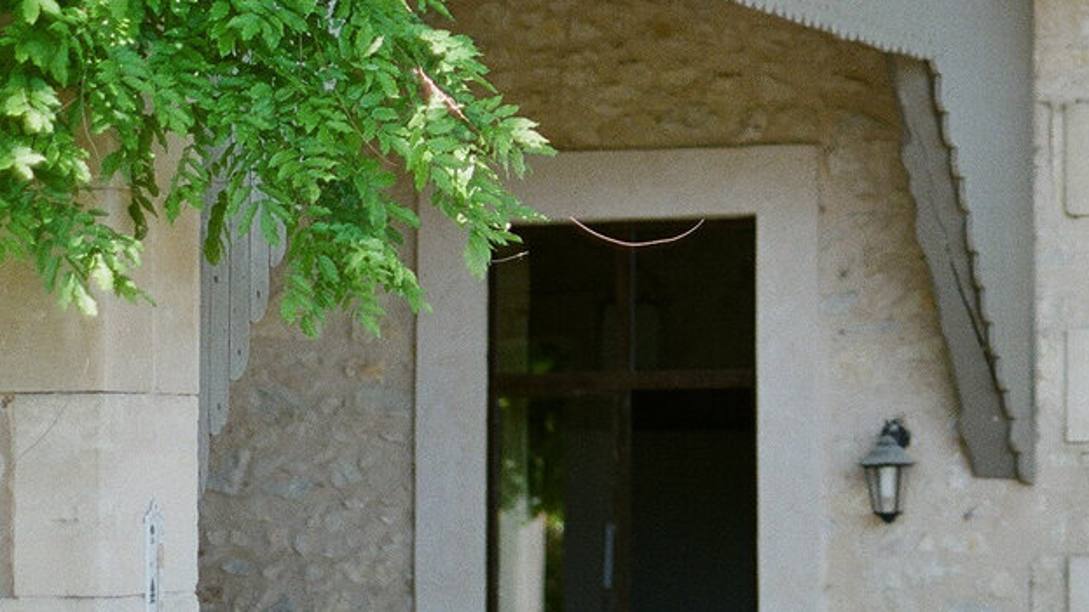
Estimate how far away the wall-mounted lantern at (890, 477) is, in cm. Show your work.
Endpoints: (900, 418), (877, 519)
True span ~ 30.3 cm
Span in pixels = sqrt((900 - 877)**2 + (519 - 418)**2) = 104 px
Focal length ~ 3280 px
Depth = focal length * true span / span in pixels = 3280 * 30.3 / 104 = 955.6 cm
